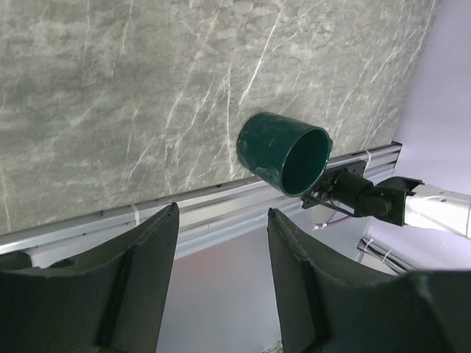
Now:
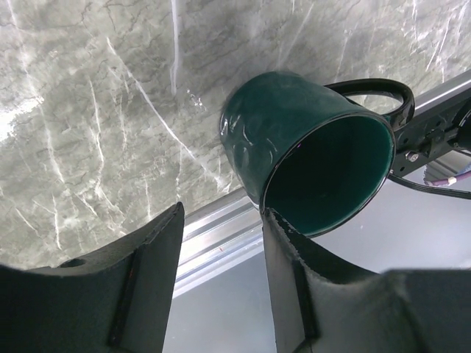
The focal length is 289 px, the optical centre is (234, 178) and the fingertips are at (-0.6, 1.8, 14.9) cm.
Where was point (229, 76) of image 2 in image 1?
[261, 108]
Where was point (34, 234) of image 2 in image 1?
[125, 158]
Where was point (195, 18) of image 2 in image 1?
[262, 75]
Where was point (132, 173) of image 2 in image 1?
[198, 141]
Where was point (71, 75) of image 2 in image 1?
[208, 72]
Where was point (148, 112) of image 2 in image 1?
[225, 108]
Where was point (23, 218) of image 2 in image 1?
[129, 142]
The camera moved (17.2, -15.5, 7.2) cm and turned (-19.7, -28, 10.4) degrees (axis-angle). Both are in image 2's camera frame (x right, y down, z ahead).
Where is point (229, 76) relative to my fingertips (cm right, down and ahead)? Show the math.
In image 1: (261, 108)
Lens distortion: small
Corrected for the turn = (261, 108) rotated by (19.7, 28, -10.4) degrees = (415, -64)
Shift in x = 415 - 229 = 186 px
Pixels from centre = 415 - 234 = 181 px
Depth = (focal length · move right - pixels from centre · move ahead) / shift = (289 · 17.2 - 181 · 7.2) / 186 = (4970.8 - 1303.2) / 186 = 3667.6 / 186 = 19.7 cm
Right of the camera = (x - centre x) · depth / focal length = (229 - 234) · 19.7 / 289 = -0.3 cm
Down from the camera = (y - centre y) · depth / focal length = (76 - 178) · 19.7 / 289 = -7.0 cm
From the fingertips = (right, down, depth) - fingertips = (-0.3, -7.0, 19.7) - (-0.6, 1.8, 14.9) = (0.3, -8.8, 4.8) cm
Between the fingers? no
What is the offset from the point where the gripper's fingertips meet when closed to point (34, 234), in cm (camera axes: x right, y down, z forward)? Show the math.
In image 1: (125, 158)
Lens distortion: small
Corrected for the turn = (125, 158) rotated by (19.7, 28, -10.4) degrees = (258, 63)
Shift in x = 258 - 34 = 224 px
Pixels from centre = 258 - 234 = 24 px
Depth = (focal length · move right - pixels from centre · move ahead) / shift = (289 · 17.2 - 24 · 7.2) / 224 = (4970.8 - 172.8) / 224 = 4798 / 224 = 21.4 cm
Right of the camera ≈ -15.0 cm
Down from the camera ≈ 4.2 cm
From the fingertips = (right, down, depth) - fingertips = (-15.0, 4.2, 21.4) - (-0.6, 1.8, 14.9) = (-14.4, 2.4, 6.5) cm
Between the fingers? no
